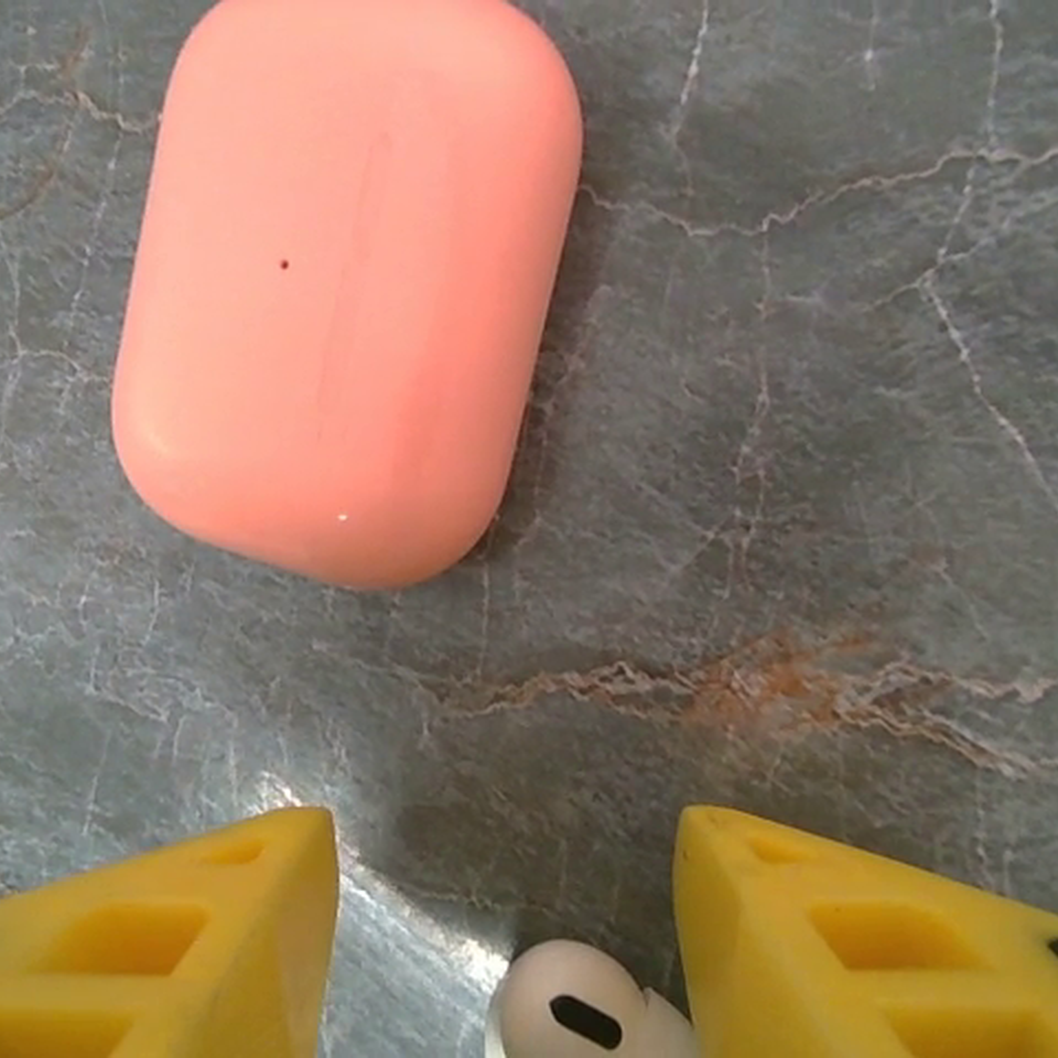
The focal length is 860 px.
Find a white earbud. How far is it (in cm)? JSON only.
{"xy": [565, 1001], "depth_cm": 8.7}
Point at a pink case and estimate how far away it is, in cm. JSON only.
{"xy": [364, 177], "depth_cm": 8.0}
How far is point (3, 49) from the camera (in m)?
0.115
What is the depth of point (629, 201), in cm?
9.2
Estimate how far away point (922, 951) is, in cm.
6.9
